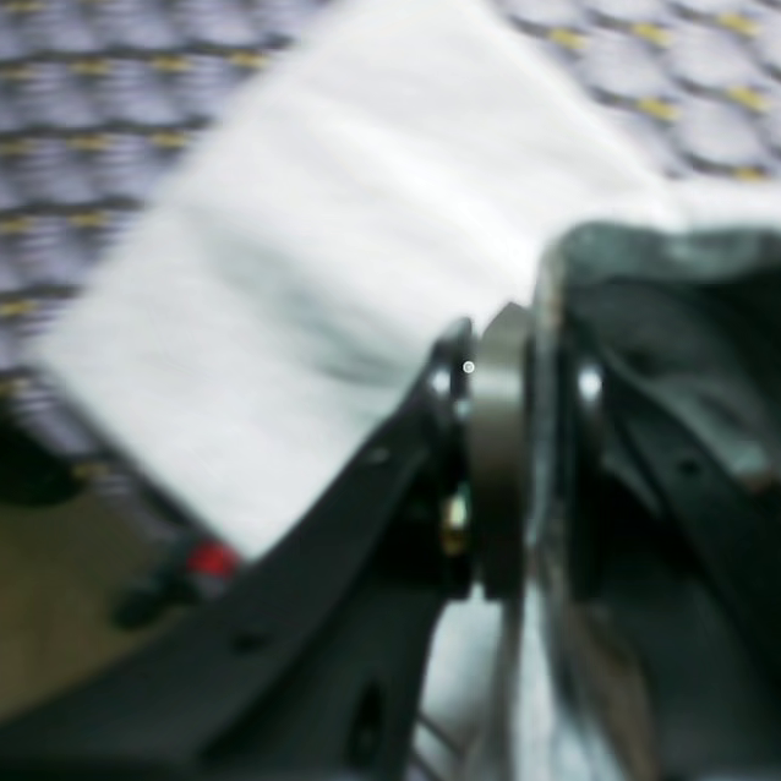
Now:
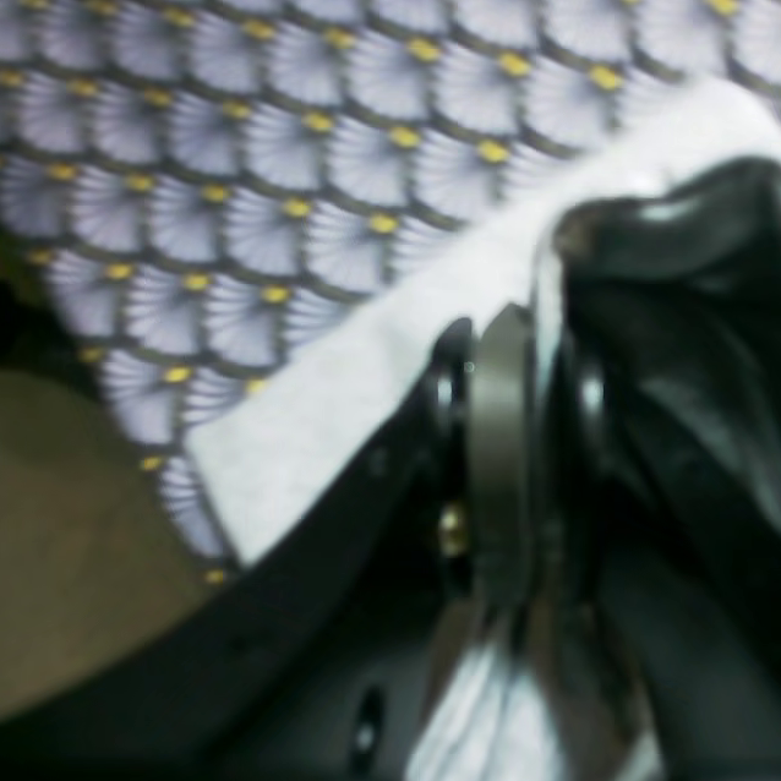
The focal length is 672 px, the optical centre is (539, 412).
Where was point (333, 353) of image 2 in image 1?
[159, 249]
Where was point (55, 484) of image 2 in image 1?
out of view
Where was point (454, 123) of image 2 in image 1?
[222, 40]
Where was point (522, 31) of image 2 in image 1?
out of view
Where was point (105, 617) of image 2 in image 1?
hidden
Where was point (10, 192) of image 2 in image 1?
out of view
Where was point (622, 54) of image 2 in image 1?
out of view
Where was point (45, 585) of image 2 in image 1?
out of view
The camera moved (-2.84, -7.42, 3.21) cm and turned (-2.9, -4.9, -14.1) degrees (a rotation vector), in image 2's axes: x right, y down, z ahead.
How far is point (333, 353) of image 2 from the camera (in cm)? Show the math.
Match in image 1: (159, 249)
Lens distortion: small
Without the rotation = (159, 249) rotated by (2.9, 4.9, 14.1) degrees = (279, 141)
Shift in y = 141 - 353 = -212 px
Pixels from centre = 141 - 412 = -271 px
Depth = (focal length * move down - pixels from centre * move ahead) / shift = (672 * (-7.42) - (-271) * 3.21) / (-212) = (-4986.24 - (-869.91)) / (-212) = -4116.33 / (-212) = 19.4 cm
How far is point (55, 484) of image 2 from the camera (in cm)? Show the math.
Match in image 1: out of view, so can't triangulate
Estimated depth ≈ 88.1 cm
